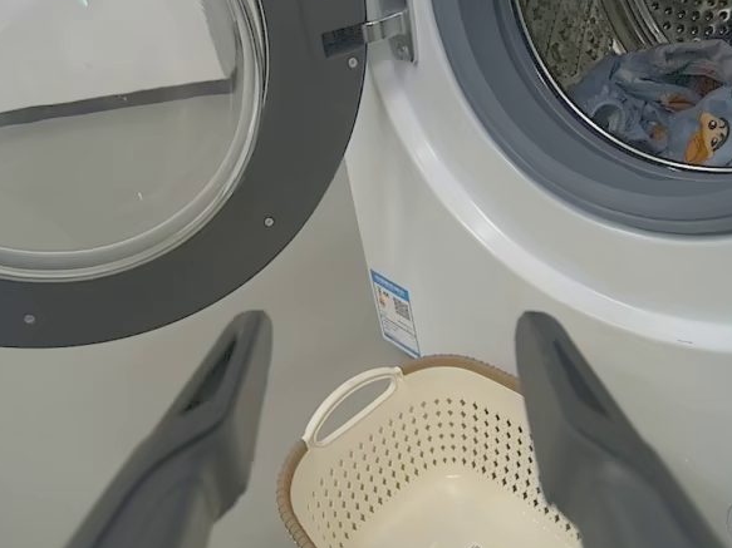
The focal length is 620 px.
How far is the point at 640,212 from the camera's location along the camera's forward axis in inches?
15.88

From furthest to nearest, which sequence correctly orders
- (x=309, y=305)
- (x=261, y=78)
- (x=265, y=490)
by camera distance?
(x=309, y=305) > (x=265, y=490) > (x=261, y=78)

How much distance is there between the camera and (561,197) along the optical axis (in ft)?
1.462

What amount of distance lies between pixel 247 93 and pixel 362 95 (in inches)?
5.45

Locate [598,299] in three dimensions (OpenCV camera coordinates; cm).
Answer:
(17.4, 1.9, 46.3)

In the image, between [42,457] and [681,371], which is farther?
[42,457]

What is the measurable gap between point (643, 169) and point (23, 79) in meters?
0.405

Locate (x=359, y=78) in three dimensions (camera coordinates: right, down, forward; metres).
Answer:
(-0.005, -0.155, 0.475)

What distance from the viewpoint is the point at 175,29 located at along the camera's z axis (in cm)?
37.7

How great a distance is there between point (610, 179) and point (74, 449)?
0.650 metres

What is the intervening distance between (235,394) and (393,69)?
463 millimetres

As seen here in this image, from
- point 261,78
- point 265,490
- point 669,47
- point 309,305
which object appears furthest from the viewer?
point 309,305

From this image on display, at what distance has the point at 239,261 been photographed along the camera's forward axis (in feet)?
1.704

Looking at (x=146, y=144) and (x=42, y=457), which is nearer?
(x=146, y=144)

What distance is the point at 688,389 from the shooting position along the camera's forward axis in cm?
42.7

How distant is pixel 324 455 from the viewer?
52.9 centimetres

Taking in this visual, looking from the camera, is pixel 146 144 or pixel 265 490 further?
pixel 265 490

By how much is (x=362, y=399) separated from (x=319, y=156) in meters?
0.283

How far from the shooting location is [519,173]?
466mm

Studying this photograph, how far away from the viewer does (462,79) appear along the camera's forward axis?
0.455m

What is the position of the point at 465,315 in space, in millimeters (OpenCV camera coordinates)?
(95, 39, 596)

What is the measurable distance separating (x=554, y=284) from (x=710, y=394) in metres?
0.131

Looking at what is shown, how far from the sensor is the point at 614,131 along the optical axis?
0.517 m
